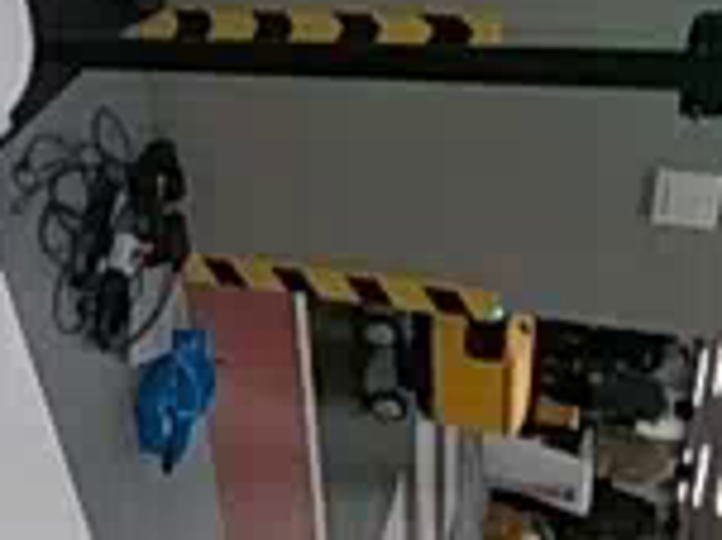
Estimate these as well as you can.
The distance between the camera and point (251, 83) comes out to 2.33 m.
Checking point (317, 265) against point (614, 508), the farther from the camera turns out to be point (614, 508).
From where the picture was taken, point (231, 475) is about 3.31 m away.
Of point (504, 97) and point (399, 442), the camera is farther from point (399, 442).
Point (303, 207) has a depth from the camera of 2.46 m.
